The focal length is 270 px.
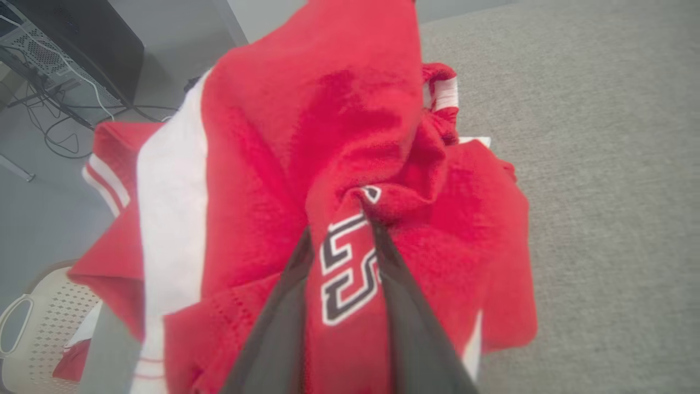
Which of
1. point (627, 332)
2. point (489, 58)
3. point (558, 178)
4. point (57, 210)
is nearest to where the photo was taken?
point (627, 332)

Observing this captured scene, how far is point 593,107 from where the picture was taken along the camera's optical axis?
0.166 metres

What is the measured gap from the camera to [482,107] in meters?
0.185

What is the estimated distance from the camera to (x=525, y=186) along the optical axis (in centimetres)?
14.8

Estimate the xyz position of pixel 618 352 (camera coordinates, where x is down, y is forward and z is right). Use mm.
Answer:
(68, 104, 113)

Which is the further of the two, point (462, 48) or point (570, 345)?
point (462, 48)

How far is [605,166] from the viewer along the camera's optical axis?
14.4cm

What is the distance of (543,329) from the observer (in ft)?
0.375

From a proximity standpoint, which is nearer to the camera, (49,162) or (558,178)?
(558,178)

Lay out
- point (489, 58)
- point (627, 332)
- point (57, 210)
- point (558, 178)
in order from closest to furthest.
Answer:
point (627, 332)
point (558, 178)
point (489, 58)
point (57, 210)

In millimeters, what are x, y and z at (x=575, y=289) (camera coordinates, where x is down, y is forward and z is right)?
(46, 119, 104)

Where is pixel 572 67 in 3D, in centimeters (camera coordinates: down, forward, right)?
(-8.9, 18.9, 16.5)

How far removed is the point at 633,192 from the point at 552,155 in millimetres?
42

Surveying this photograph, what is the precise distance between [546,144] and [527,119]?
2.3cm

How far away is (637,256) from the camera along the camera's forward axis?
0.119 m

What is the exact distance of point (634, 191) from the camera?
0.437 feet

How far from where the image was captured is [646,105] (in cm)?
15.8

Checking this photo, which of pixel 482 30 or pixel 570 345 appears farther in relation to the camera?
pixel 482 30

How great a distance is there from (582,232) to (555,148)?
5.3cm

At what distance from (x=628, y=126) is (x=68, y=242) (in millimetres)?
1265

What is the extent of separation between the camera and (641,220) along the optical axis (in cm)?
12.6

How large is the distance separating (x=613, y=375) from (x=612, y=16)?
0.920 ft

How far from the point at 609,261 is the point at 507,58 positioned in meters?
0.165
